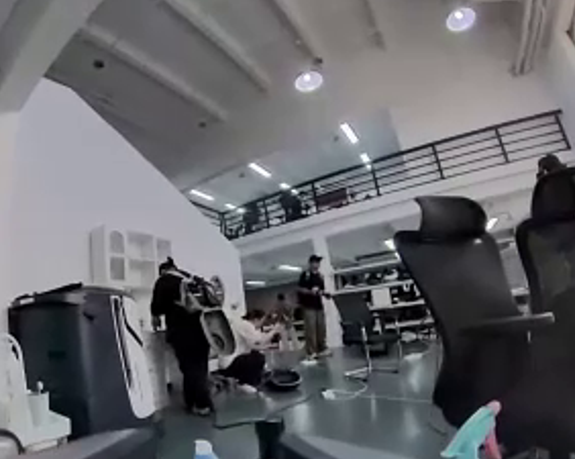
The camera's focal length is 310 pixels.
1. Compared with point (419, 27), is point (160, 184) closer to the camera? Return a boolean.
true
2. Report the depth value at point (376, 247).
roughly 7.33 metres
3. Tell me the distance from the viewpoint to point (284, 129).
roughly 7.17 metres
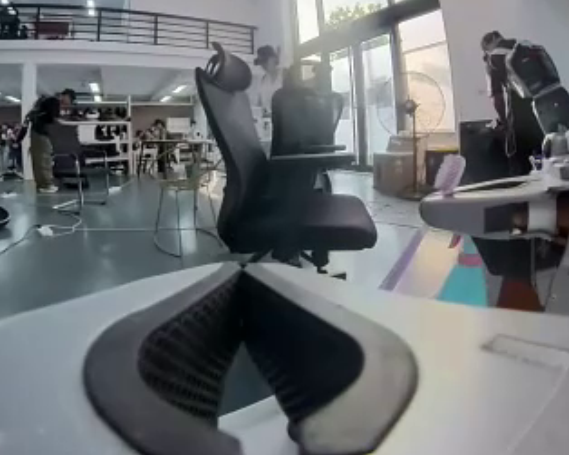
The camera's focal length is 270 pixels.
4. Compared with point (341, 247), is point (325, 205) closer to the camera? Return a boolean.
false
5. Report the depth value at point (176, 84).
roughly 5.44 metres
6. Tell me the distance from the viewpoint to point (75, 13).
roughly 3.43 metres
